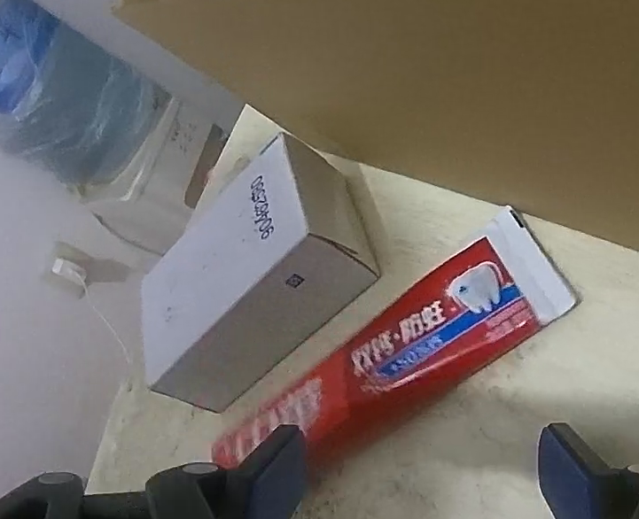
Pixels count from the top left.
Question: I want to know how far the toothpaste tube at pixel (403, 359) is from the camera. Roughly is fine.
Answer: Its depth is about 190 millimetres.

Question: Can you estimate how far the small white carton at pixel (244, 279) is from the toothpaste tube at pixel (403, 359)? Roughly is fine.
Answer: About 66 millimetres apart.

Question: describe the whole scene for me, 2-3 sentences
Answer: A red and white tube with a tooth picture lies on a pale, stained tabletop next to a plain white carton. A large brown surface, likely cardboard, fills the top of the view, and dark gripper fingers show at the bottom edge. In the background on the left are a blue water jug, a pale wall and a thin white cable.

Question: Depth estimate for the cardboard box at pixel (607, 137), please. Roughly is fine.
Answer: That's 112 millimetres.

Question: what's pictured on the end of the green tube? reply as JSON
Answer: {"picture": "white tooth", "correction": "the tube is red, not green"}

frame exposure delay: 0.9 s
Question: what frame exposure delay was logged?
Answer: The logged frame exposure delay is 0.9 s.

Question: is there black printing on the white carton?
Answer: Yes, there's a black printed code on it.

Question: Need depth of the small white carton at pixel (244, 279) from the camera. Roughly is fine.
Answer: Roughly 226 millimetres from the viewpoint.

